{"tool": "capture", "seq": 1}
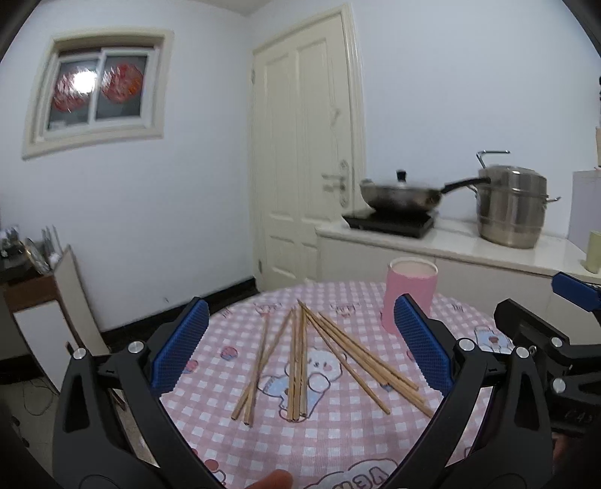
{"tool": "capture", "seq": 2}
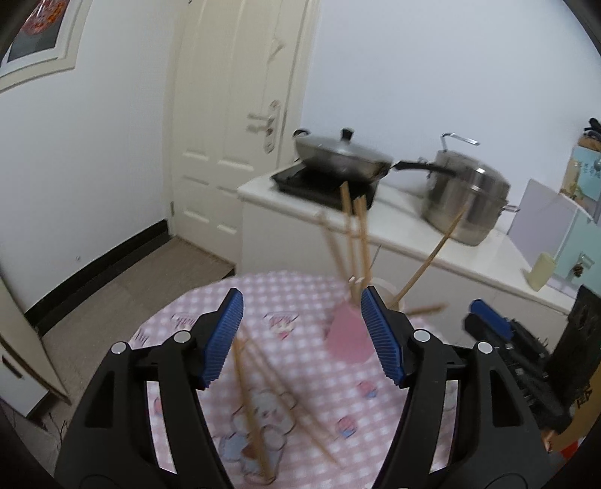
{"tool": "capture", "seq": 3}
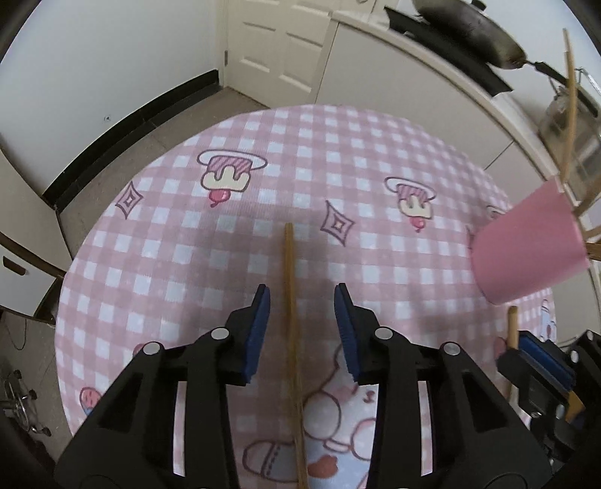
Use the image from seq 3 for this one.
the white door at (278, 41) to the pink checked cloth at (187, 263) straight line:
1.2 metres
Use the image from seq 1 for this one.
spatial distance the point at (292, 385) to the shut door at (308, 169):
1.3 metres
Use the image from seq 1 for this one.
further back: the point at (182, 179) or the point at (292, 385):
the point at (182, 179)
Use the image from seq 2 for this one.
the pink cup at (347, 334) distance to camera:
0.3 metres
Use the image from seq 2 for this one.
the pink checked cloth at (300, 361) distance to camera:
0.3 metres
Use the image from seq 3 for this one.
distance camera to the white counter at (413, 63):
0.3 metres
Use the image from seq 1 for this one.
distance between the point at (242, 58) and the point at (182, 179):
1.1 metres
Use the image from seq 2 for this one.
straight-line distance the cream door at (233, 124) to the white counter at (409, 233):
1.0 metres
